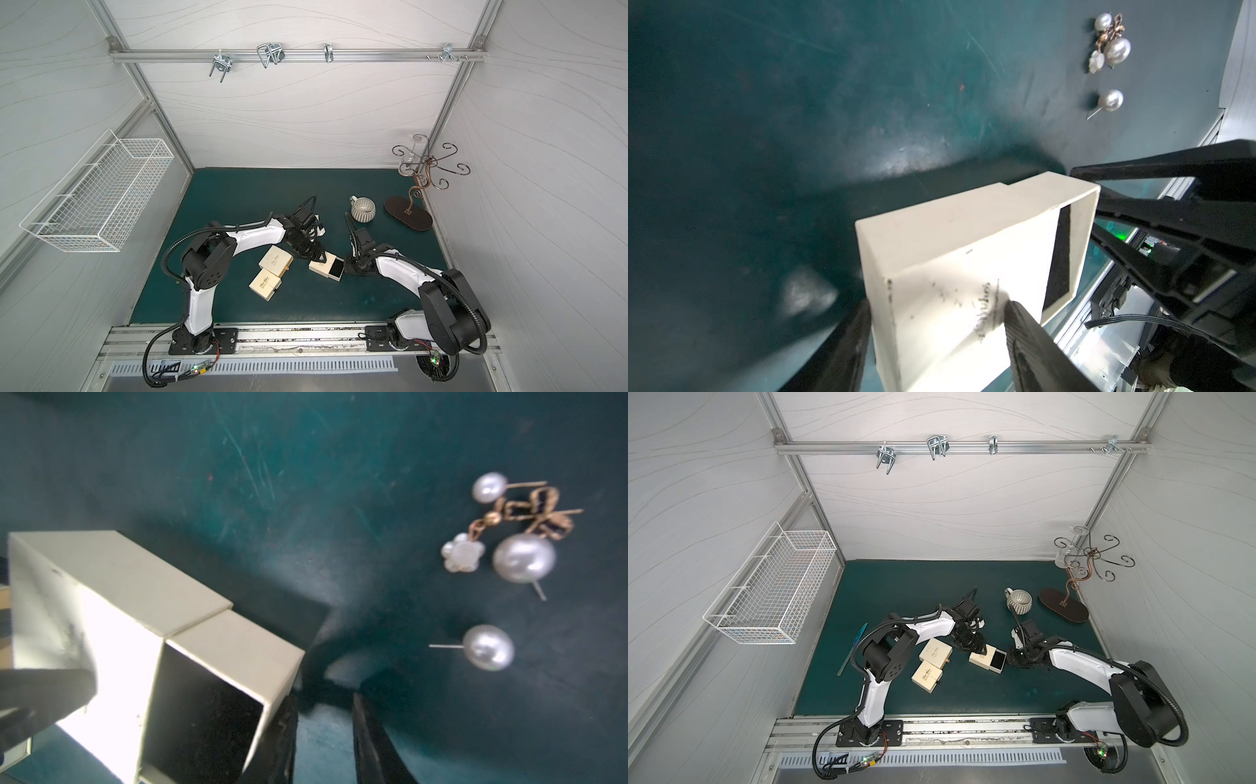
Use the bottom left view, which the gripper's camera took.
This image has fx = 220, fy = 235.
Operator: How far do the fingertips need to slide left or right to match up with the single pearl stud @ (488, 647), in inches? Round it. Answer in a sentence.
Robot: In the left-right direction, the single pearl stud @ (488, 647) is displaced from the claw by 2 in to the right.
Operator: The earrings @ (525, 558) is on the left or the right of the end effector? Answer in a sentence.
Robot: With the gripper as reference, the earrings @ (525, 558) sits to the right.
